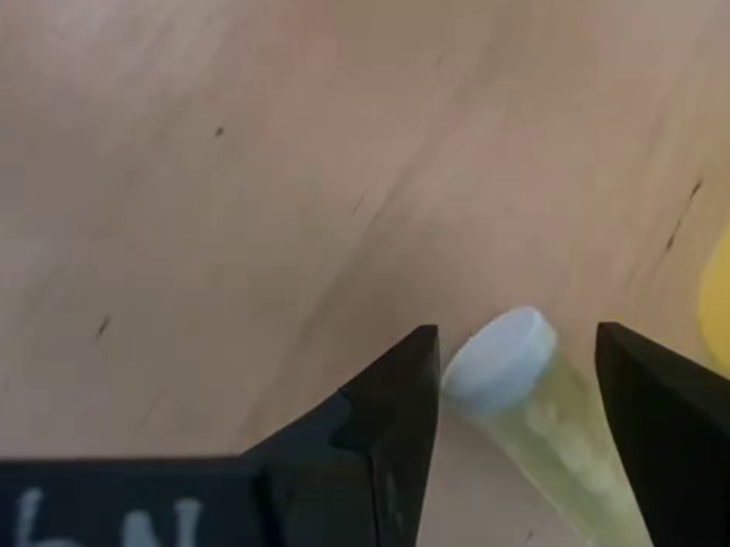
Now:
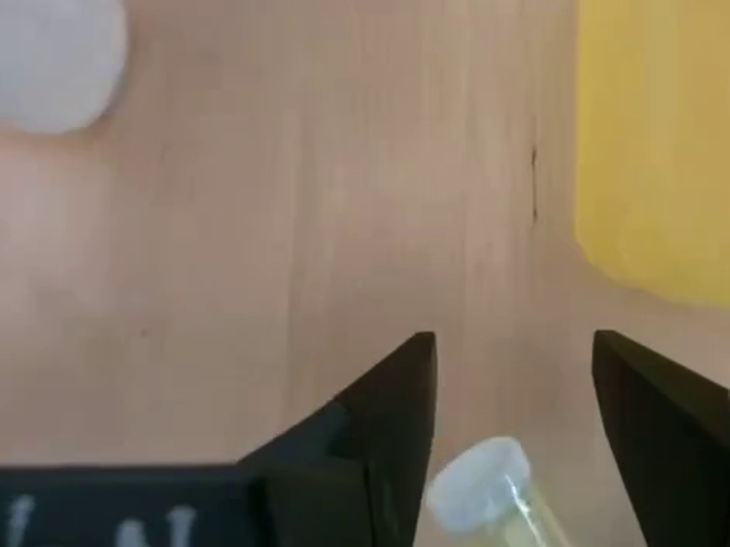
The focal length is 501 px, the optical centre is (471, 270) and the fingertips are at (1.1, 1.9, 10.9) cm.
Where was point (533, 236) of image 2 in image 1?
[654, 275]
